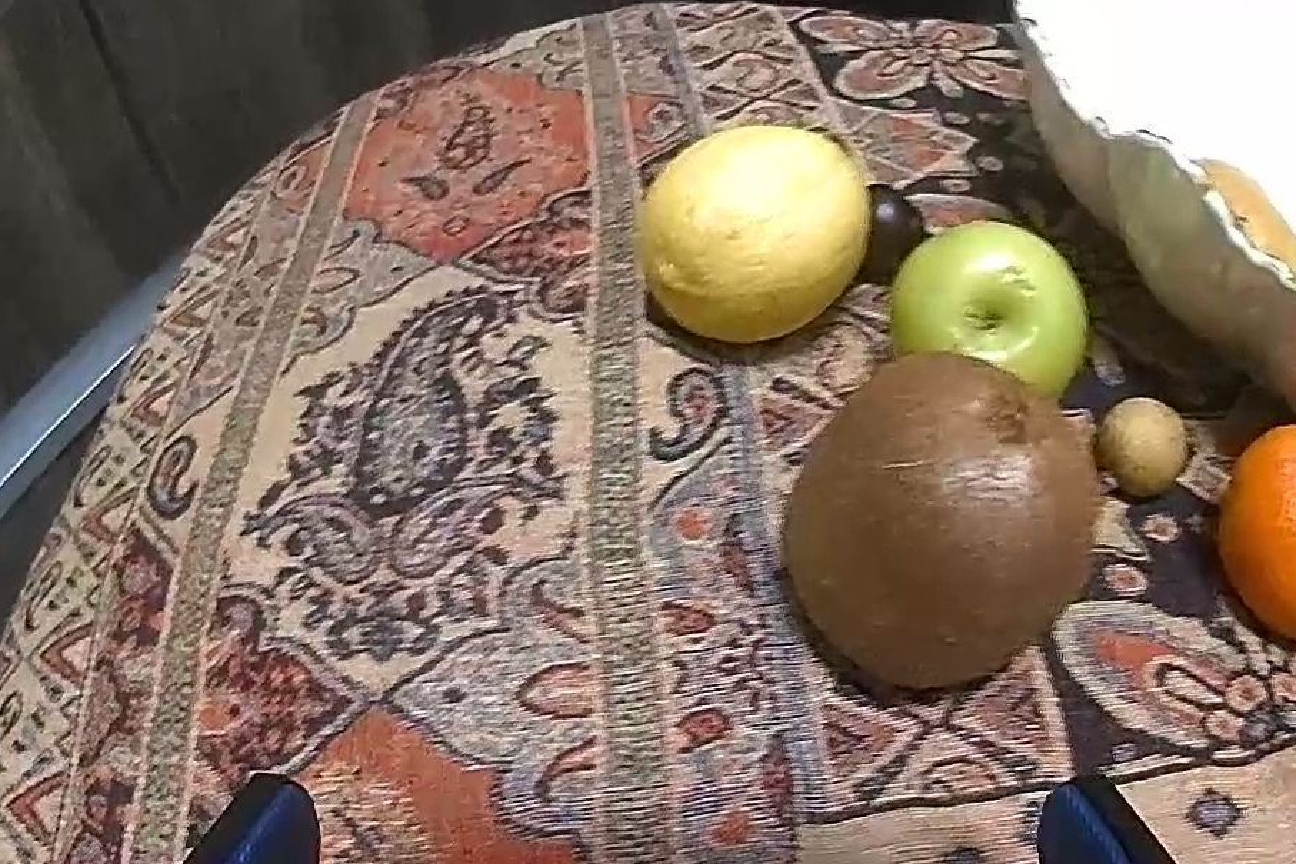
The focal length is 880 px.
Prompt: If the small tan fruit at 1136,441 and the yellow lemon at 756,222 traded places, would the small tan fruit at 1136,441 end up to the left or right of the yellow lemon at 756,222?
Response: left

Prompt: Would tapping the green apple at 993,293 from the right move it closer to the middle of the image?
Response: yes

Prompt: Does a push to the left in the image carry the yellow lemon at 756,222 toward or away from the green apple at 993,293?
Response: away from

